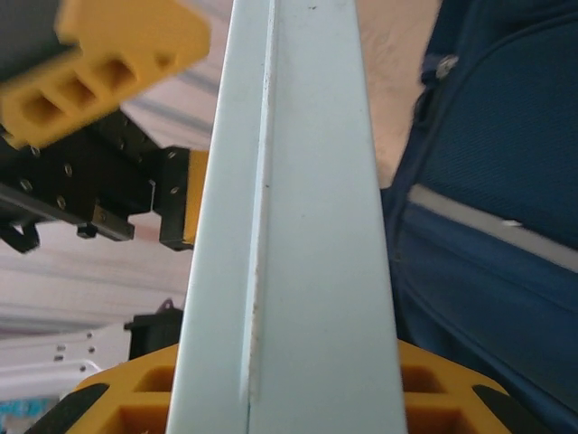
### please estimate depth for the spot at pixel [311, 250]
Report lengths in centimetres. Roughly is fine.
6 cm

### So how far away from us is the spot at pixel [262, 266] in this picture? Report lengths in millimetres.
63 mm

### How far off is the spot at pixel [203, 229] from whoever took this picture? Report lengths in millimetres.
67 mm

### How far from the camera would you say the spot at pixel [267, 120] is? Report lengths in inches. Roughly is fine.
3 in

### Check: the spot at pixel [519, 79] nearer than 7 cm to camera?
No

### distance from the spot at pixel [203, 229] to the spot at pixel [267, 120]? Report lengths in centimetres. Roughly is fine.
3 cm

